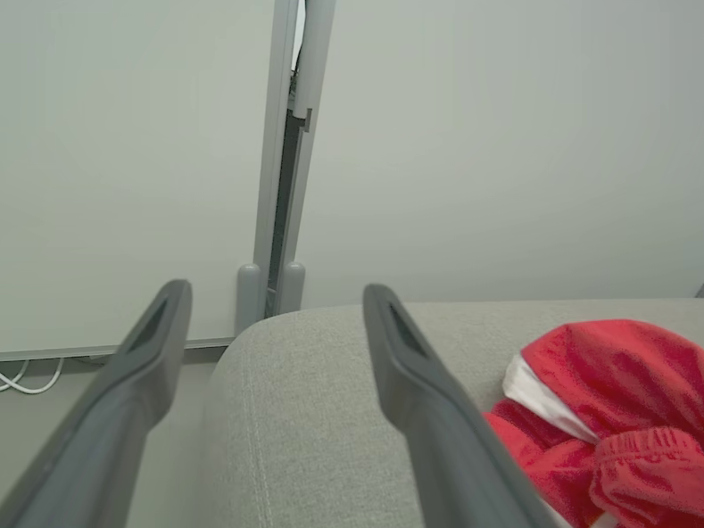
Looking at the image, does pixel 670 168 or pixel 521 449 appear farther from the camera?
pixel 670 168

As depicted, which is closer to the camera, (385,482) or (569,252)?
(385,482)

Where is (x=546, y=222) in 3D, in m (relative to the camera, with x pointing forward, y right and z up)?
(0.905, 0.369, 0.080)

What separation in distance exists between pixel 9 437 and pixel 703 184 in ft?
4.562

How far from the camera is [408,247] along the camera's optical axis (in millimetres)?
825

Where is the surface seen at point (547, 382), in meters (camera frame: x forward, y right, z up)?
(0.318, 0.132, -0.081)

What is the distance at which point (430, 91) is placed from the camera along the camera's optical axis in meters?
0.673

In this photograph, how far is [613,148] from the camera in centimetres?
85.5

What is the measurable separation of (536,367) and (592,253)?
77.8 centimetres

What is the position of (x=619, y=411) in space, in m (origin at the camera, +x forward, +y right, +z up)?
(0.297, 0.167, -0.093)

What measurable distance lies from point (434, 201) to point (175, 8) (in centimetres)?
49.7

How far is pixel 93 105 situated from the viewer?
515mm

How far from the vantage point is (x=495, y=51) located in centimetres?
67.4

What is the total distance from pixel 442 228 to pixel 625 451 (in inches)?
23.81

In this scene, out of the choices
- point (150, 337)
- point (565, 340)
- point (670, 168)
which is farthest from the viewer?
point (670, 168)

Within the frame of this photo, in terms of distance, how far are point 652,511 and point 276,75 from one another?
579 mm

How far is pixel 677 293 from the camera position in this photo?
1.194 m

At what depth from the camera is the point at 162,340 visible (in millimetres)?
81

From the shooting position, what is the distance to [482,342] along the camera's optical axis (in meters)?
0.445

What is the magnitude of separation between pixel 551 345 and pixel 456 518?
0.303 metres

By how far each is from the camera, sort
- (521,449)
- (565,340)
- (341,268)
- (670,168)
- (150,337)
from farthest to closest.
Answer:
1. (670,168)
2. (341,268)
3. (565,340)
4. (521,449)
5. (150,337)

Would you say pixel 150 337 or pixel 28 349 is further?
pixel 28 349

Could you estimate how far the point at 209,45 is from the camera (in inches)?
21.07
